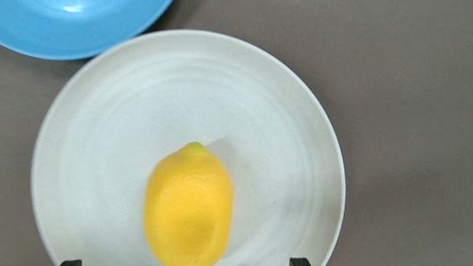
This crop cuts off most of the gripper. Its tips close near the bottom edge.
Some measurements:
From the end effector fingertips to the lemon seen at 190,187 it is 2 in.
